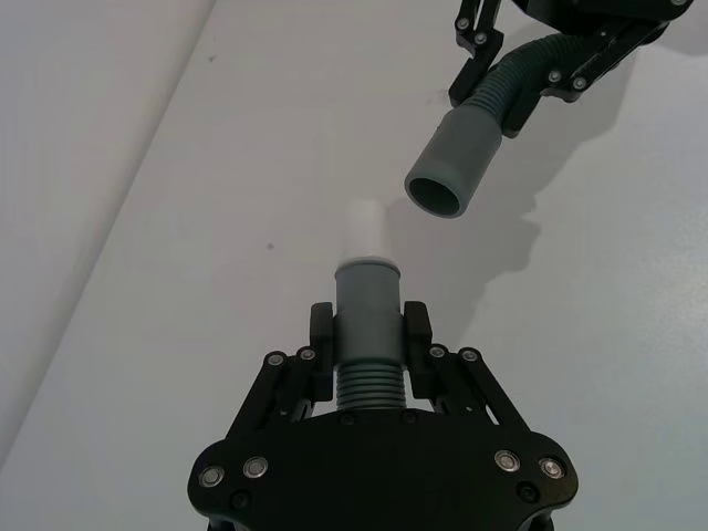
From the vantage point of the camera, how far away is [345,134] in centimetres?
36.8

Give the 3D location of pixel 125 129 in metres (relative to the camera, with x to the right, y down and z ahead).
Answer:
(-0.230, -0.129, 0.432)

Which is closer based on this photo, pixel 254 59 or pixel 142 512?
pixel 142 512

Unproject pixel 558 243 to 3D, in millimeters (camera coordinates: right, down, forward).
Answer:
(126, -9, 271)

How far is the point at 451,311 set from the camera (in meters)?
0.263

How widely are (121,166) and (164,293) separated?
7.30 inches

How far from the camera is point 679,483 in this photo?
0.642 feet

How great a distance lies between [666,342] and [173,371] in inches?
11.49

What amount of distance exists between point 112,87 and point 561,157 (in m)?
0.406

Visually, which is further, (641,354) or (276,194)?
(276,194)

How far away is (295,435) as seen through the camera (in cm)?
11.0

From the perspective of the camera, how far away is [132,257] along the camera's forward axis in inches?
13.81

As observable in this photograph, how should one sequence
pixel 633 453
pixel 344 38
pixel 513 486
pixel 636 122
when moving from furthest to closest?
pixel 344 38 > pixel 636 122 > pixel 633 453 > pixel 513 486

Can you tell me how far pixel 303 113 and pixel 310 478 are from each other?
1.156 ft

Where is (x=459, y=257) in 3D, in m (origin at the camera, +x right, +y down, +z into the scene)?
(0.067, -0.001, 0.282)

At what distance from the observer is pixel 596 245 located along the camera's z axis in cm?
26.4

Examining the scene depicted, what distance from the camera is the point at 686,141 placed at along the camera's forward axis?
11.10 inches

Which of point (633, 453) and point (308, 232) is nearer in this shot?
point (633, 453)

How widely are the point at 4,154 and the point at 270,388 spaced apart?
1.116ft

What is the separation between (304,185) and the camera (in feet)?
1.138

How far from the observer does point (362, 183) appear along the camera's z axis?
1.095ft

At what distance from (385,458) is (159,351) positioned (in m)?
0.239

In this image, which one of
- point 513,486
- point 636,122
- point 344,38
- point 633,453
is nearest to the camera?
point 513,486
